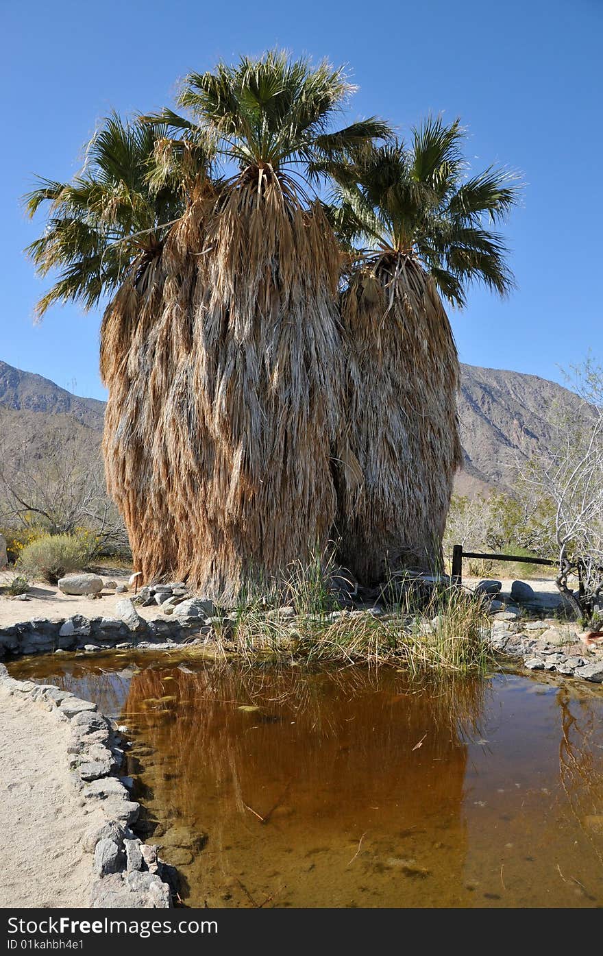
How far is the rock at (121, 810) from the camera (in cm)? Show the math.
Edges: (102, 804), (139, 815)
Real span: about 20.6 cm
Span in pixels = sqrt((139 - 102)^2 + (815 - 804)^2) = 39 px
Focal length: about 670 px
Depth = focal length * real span / span in pixels = 670 * 20.6 / 39 = 353.9 cm
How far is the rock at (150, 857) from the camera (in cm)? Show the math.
Edges: (146, 844), (155, 873)
Real span: about 14.5 cm
Span in pixels = sqrt((155 - 146)^2 + (873 - 844)^2) = 30 px
Depth = focal length * real span / span in pixels = 670 * 14.5 / 30 = 323.8 cm
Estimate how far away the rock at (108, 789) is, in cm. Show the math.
Edges: (82, 791), (127, 789)
Real span: about 26.1 cm
Span in pixels = sqrt((127 - 82)^2 + (791 - 789)^2) = 45 px
Depth = focal length * real span / span in pixels = 670 * 26.1 / 45 = 388.6 cm
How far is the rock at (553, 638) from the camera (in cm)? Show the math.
Edges: (539, 636), (571, 640)
Real span: about 34.2 cm
Span in pixels = sqrt((571 - 539)^2 + (640 - 636)^2) = 32 px
Depth = focal length * real span / span in pixels = 670 * 34.2 / 32 = 716.1 cm
